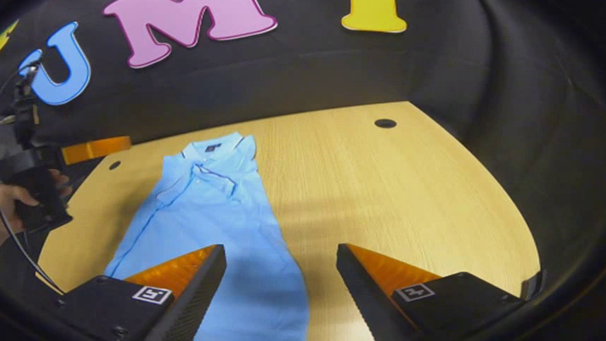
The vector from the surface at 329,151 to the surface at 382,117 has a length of 221 mm.
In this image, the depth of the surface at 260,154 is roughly 542 mm.
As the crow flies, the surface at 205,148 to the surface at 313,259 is 449 mm.
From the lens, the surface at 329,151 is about 516 mm away.
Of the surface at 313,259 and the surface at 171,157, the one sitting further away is the surface at 171,157.
